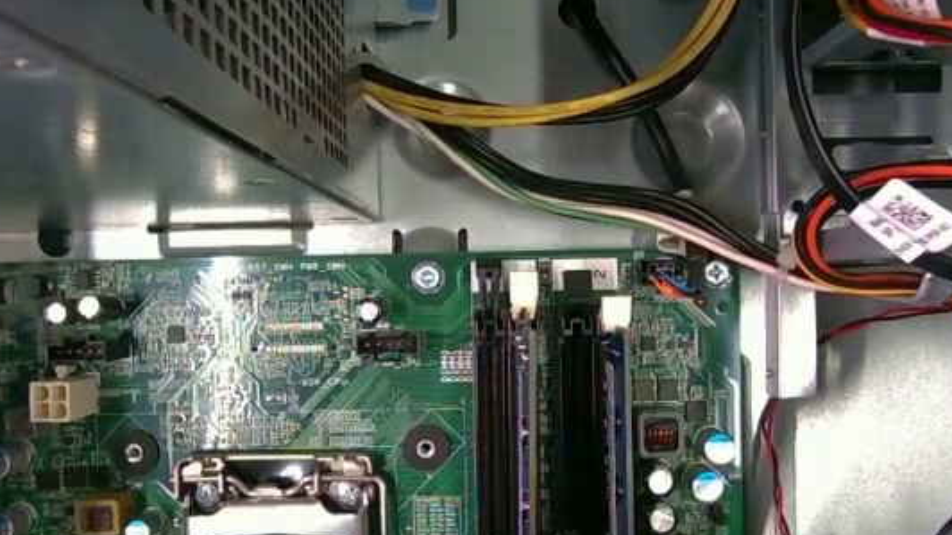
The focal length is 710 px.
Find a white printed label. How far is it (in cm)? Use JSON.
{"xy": [902, 219], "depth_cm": 10.8}
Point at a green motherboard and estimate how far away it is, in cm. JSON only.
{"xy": [106, 407], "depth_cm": 18.1}
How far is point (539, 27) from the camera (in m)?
0.189
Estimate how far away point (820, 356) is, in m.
0.193
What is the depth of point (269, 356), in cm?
18.0
